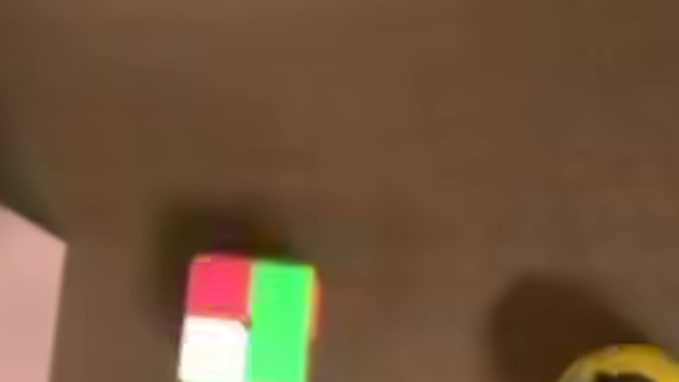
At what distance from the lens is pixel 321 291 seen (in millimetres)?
386

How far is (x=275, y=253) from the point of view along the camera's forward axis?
0.391 m

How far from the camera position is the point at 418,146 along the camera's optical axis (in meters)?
0.403

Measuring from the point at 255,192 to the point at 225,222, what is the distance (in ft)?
0.068

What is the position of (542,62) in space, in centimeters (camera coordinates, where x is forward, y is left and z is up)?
(41.2, -9.6, 6.2)

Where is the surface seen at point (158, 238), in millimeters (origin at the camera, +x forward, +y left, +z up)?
(394, 88, -23)

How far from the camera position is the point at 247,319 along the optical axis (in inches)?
13.13

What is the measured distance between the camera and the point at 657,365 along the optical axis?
0.326 m

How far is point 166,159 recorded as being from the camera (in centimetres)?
40.3

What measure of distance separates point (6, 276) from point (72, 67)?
13.6 centimetres

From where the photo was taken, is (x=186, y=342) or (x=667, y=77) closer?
(x=186, y=342)

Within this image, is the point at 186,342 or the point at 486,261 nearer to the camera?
the point at 186,342

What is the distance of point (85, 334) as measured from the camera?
0.383 metres

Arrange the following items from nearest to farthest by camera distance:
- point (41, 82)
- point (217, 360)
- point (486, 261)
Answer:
point (217, 360) < point (486, 261) < point (41, 82)

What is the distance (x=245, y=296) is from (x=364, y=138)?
10.8cm

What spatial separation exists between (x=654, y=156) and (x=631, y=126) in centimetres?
1.7

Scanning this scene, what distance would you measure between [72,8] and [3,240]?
0.158 meters

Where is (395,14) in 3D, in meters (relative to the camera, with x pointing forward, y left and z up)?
(0.421, -0.027, 0.090)

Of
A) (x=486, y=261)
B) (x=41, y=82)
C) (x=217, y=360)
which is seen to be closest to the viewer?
(x=217, y=360)

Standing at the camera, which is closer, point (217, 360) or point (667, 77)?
point (217, 360)

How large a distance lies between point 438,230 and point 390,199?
2.6 cm

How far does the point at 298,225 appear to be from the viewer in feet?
1.292

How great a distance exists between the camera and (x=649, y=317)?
0.383m
